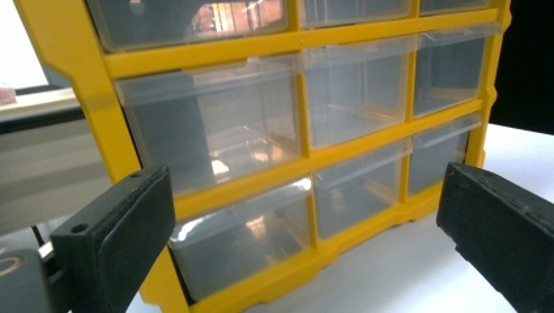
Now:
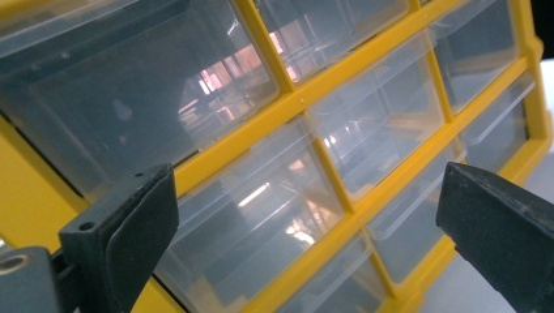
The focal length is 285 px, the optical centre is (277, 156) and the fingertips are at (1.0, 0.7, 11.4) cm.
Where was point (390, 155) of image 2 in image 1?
[351, 127]
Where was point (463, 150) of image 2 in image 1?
[410, 148]
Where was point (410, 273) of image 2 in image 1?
[335, 235]
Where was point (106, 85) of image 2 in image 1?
out of view
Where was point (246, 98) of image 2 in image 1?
[252, 29]
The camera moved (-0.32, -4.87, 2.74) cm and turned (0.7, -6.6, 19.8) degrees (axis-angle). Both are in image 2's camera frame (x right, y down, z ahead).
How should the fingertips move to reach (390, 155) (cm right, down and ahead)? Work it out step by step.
Match in image 1: (351, 127)
Lens distortion: small
Without the rotation = (351, 127) rotated by (-0.7, 6.6, -19.8) degrees = (372, 100)
Disparity in y = 100 - 155 = -55 px
Pixels from centre = 100 - 156 = -56 px
Depth = (focal length · move down - pixels from centre · move ahead) / disparity = (285 · (-4.87) - (-56) · 2.74) / (-55) = (-1387.95 - (-153.44)) / (-55) = -1234.51 / (-55) = 22.4 cm
Right of the camera = (x - centre x) · depth / focal length = (390 - 277) · 22.4 / 285 = 8.9 cm
Down from the camera = (y - centre y) · depth / focal length = (155 - 156) · 22.4 / 285 = -0.1 cm
Offset = (right, down, depth) - fingertips = (8.9, -0.1, 22.4) - (1.0, 0.7, 11.4) = (7.9, -0.8, 11.0) cm
If I closed now, would that point be between the fingertips? no
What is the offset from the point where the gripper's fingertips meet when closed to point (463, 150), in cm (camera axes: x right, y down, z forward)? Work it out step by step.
Match in image 1: (410, 148)
Lens distortion: small
Without the rotation = (410, 148) rotated by (-0.7, 6.6, -19.8) degrees = (441, 98)
Disparity in y = 98 - 150 = -52 px
Pixels from centre = 98 - 156 = -58 px
Depth = (focal length · move down - pixels from centre · move ahead) / disparity = (285 · (-4.87) - (-58) · 2.74) / (-52) = (-1387.95 - (-158.92)) / (-52) = -1229.03 / (-52) = 23.6 cm
Right of the camera = (x - centre x) · depth / focal length = (463 - 277) · 23.6 / 285 = 15.4 cm
Down from the camera = (y - centre y) · depth / focal length = (150 - 156) · 23.6 / 285 = -0.5 cm
Offset = (right, down, depth) - fingertips = (15.4, -0.5, 23.6) - (1.0, 0.7, 11.4) = (14.4, -1.2, 12.2) cm
If I closed now, would that point be between the fingertips? no
